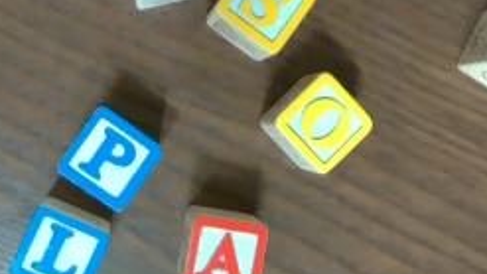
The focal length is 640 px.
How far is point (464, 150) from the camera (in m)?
0.29
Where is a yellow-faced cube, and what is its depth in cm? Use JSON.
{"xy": [318, 123], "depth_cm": 24.9}
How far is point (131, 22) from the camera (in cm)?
27.0
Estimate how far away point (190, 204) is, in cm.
27.6
